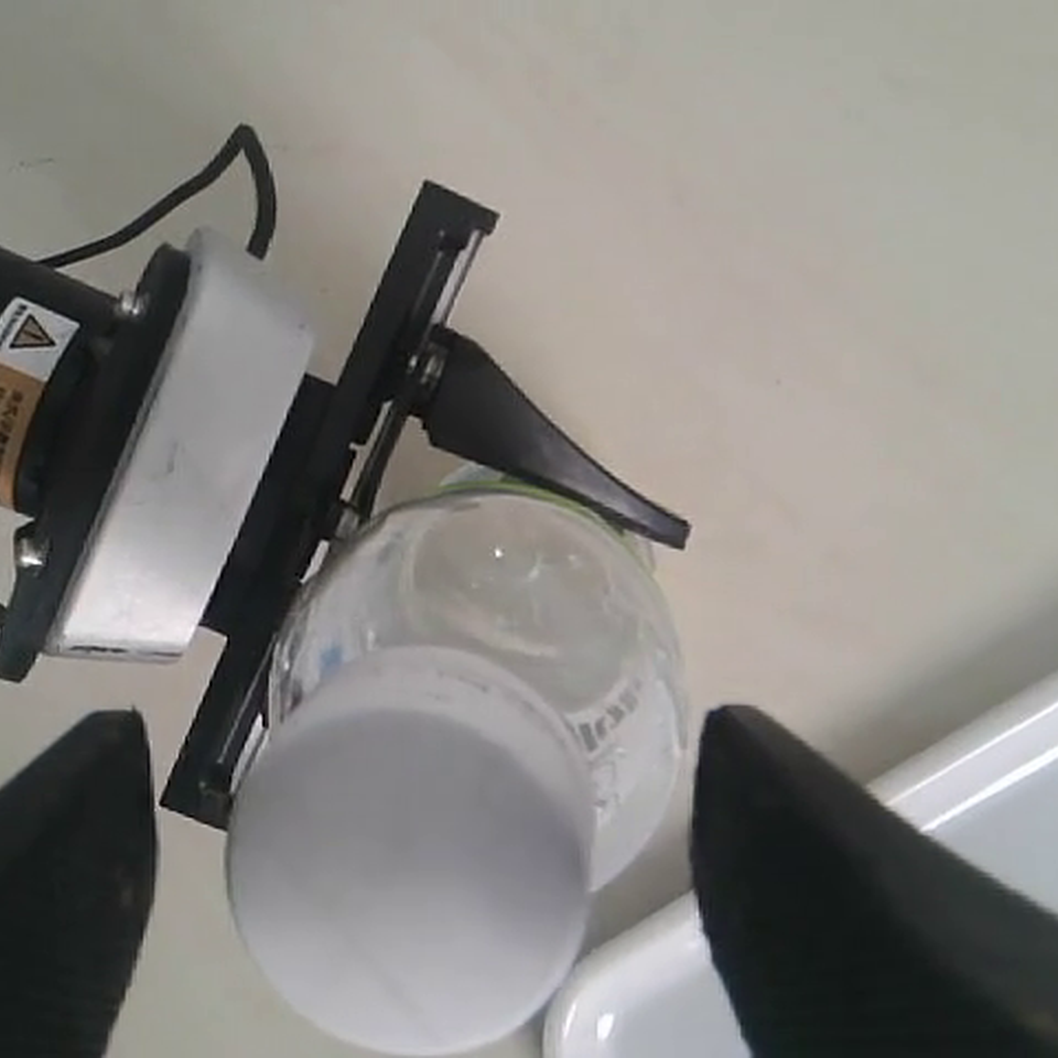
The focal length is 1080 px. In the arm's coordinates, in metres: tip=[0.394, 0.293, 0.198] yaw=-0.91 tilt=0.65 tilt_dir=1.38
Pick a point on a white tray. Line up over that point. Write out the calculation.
White tray: pixel (1019, 792)
Where the gripper would land: (428, 791)
Gap right in the picture ≈ 0.068 m
Gap up in the picture ≈ -0.023 m
Picture right, in the arm's axes = (cos(yaw), sin(yaw)) = (cos(-0.91), sin(-0.91)) = (0.614, -0.790)
Picture up, in the arm's axes = (-sin(yaw), cos(yaw)) = (0.790, 0.614)
Move = gap right × picture right + gap up × picture up = 0.068 × (0.614, -0.790) + (-0.023) × (0.790, 0.614) = (0.024, -0.068) m
Goal = tip + move = (0.394, 0.293) + (0.024, -0.068) = (0.418, 0.225) m
Length of the move = √(0.024² + (-0.068)²) = 0.072 m
Lined up before moving (within 0.02 m)? 0.072 ≥ 0.02, so no
